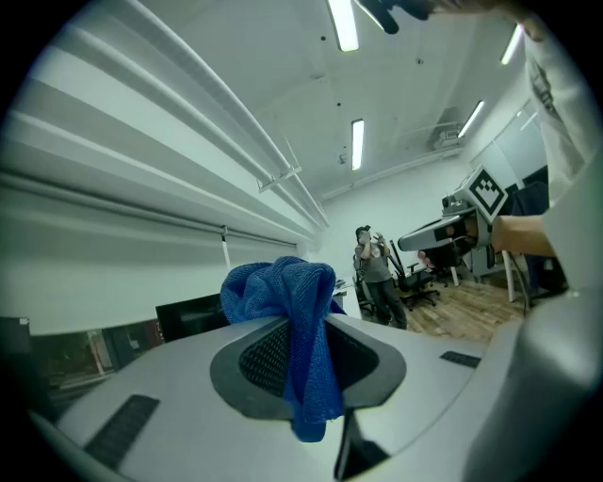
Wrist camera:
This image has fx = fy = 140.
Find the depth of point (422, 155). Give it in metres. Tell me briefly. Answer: The range from the camera to point (422, 155) is 2.84 metres.
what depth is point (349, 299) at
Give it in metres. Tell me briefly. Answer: Seen from the camera, point (349, 299) lies at a depth of 1.51 metres.
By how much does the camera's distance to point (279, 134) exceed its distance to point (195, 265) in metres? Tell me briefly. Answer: The extra depth of point (279, 134) over point (195, 265) is 1.08 metres.
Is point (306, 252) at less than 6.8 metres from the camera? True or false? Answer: true
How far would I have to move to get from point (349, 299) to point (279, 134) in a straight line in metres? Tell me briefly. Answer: Between point (349, 299) and point (279, 134), the distance is 2.57 metres.
